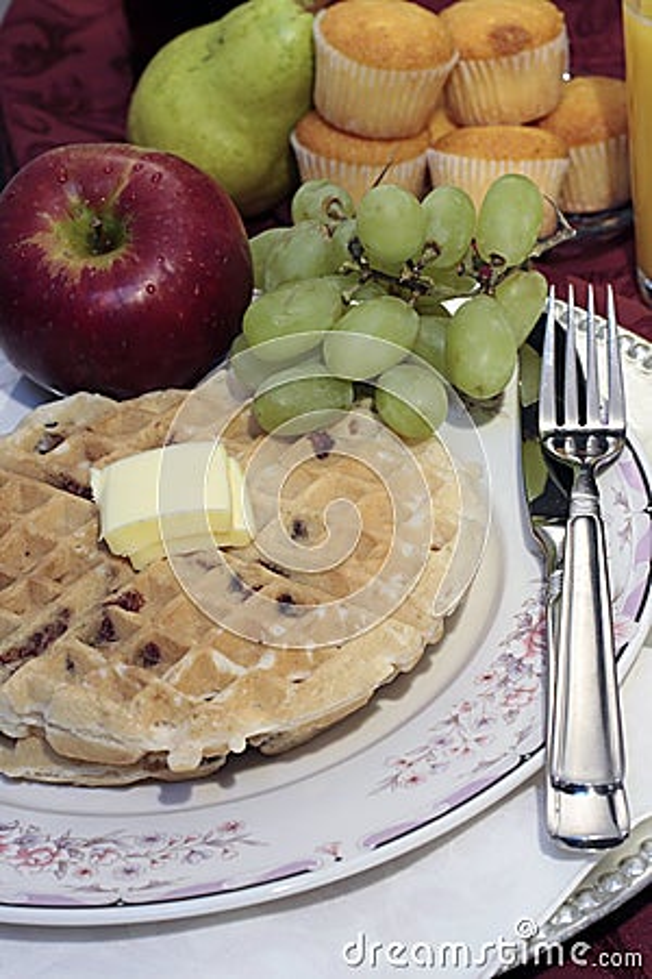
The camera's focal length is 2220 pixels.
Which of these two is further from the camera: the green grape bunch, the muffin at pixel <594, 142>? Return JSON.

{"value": "muffin"}

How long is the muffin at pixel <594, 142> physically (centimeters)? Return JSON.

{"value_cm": 5.0}

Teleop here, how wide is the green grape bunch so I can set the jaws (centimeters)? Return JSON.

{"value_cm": 10.0}

